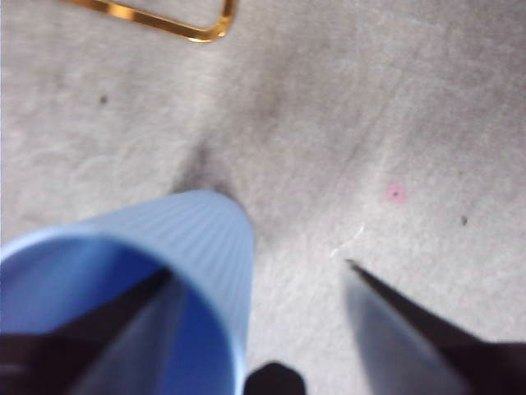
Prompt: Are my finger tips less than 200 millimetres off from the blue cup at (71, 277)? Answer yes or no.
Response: yes

